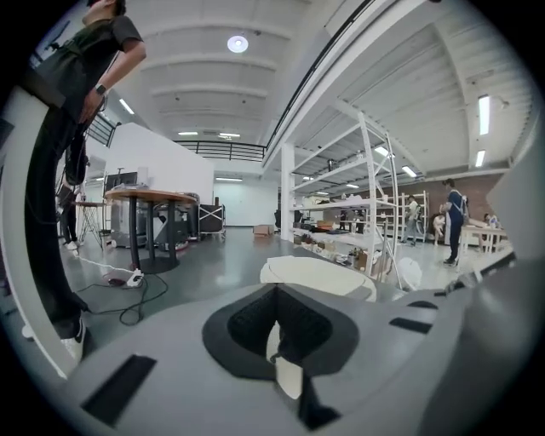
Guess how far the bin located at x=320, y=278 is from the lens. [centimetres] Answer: The z-distance from the camera to the bin located at x=320, y=278 is 27 cm.
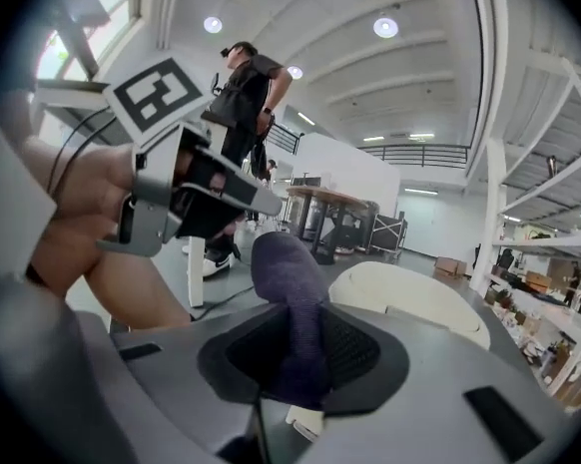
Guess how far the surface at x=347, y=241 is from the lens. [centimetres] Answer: The z-distance from the camera to the surface at x=347, y=241 is 224 cm.
